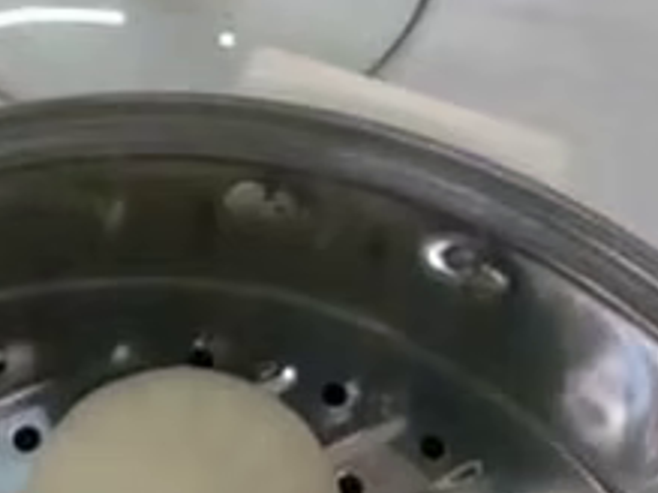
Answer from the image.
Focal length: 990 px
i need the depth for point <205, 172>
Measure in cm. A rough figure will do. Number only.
23
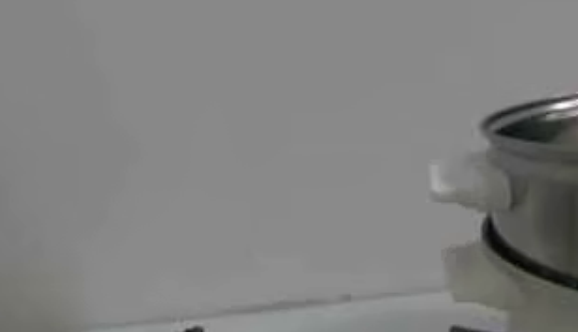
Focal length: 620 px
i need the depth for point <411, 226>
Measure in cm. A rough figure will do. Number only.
68
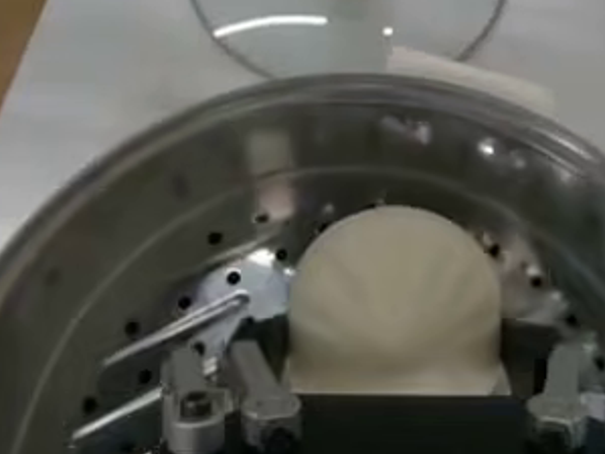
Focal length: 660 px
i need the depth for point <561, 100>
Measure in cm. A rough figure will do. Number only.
51
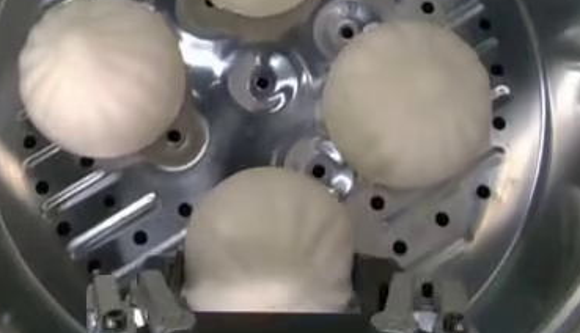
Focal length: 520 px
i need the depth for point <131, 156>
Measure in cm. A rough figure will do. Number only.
25
